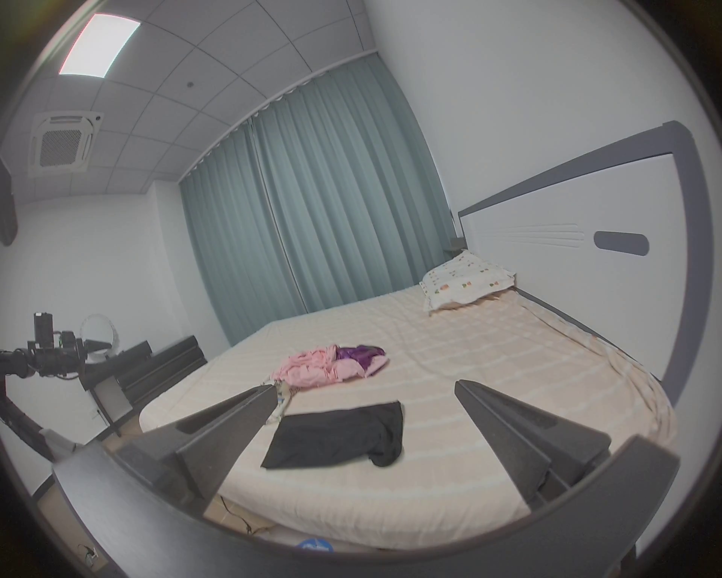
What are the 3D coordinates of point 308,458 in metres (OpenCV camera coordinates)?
(-0.111, 0.356, 0.326)

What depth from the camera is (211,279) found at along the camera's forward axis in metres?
2.393

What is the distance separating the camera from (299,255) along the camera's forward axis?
200.1cm

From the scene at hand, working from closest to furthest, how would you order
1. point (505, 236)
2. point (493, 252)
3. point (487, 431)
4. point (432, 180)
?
point (487, 431)
point (505, 236)
point (493, 252)
point (432, 180)

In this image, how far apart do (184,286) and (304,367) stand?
2707mm

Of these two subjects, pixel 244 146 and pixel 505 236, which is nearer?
pixel 505 236

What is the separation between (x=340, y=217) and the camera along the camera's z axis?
1818mm

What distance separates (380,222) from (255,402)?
72.01 inches

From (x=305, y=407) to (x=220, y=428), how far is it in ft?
1.924

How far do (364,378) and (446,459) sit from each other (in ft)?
1.201

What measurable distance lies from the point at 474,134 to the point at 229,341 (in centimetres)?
355.4

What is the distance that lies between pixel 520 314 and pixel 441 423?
1.705ft

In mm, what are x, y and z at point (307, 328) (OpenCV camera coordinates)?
(-374, 274, 1343)

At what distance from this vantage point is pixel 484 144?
63.2 cm

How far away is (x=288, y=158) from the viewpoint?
1755mm

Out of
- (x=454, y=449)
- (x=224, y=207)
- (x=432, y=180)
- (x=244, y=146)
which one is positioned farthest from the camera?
(x=224, y=207)

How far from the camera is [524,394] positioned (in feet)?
1.011

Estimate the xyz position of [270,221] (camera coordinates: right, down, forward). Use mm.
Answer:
(-1000, -753, 1976)

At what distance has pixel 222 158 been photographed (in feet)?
6.258

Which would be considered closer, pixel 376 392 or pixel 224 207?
pixel 376 392

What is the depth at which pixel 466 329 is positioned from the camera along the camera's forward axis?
2.147ft

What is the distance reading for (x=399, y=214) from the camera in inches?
67.27

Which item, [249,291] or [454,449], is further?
[249,291]
